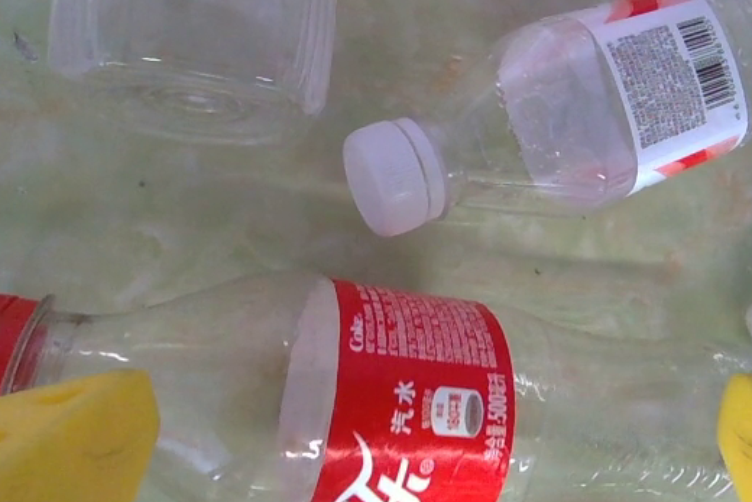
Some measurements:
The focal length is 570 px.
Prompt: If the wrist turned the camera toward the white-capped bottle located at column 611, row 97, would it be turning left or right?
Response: right

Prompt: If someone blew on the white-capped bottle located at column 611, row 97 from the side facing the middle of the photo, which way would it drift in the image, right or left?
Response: right

